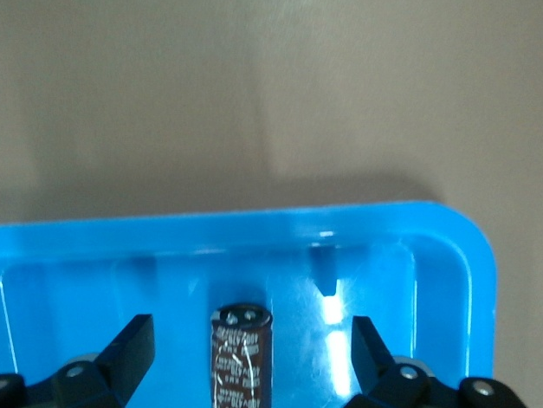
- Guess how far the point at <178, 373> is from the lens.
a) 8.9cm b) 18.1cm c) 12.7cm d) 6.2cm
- b
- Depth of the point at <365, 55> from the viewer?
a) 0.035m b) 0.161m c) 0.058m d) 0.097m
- b
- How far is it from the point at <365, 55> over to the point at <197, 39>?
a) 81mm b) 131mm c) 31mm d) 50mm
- a
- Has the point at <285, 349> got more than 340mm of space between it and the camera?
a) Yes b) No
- b
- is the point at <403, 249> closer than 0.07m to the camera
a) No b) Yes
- a
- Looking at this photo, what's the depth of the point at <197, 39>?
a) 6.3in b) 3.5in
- a
